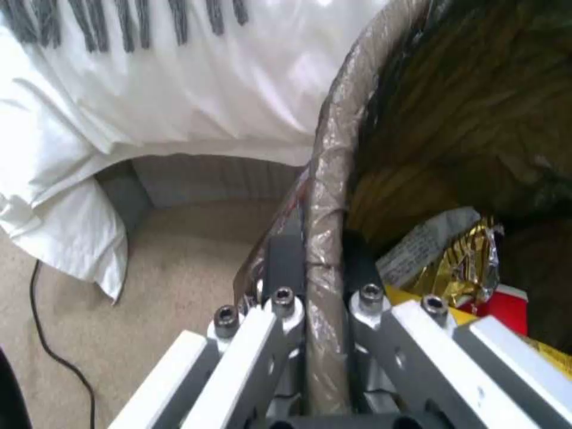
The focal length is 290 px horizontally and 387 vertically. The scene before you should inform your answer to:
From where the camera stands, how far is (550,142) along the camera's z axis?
0.197 meters

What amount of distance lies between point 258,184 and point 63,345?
503 mm

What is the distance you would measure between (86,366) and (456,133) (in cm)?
70.6

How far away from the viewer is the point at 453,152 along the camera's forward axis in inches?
8.33

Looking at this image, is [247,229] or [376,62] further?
[247,229]

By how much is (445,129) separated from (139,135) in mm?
491

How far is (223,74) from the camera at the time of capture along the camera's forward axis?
405 millimetres

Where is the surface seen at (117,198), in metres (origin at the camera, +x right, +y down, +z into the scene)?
(-0.399, -0.031, 0.693)

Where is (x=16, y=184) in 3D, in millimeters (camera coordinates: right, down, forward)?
(-453, -40, 489)

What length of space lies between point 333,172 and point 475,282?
0.191 metres

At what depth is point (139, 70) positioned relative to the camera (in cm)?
43.3

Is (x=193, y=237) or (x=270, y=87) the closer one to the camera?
(x=270, y=87)

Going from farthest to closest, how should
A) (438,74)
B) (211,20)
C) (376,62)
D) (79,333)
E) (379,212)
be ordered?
(79,333)
(211,20)
(379,212)
(438,74)
(376,62)

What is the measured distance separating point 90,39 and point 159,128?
13.2cm

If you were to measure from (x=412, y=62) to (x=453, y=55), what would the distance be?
30 millimetres

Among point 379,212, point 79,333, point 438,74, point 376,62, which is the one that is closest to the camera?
point 376,62

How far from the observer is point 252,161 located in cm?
68.8

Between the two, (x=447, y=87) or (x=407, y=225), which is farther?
(x=407, y=225)

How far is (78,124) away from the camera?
51.4 centimetres

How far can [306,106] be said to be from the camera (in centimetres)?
39.3

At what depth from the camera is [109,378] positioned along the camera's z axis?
0.570 m

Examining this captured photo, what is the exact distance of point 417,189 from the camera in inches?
9.04

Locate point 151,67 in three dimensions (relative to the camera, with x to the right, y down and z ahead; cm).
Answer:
(-19.6, -16.5, 42.6)
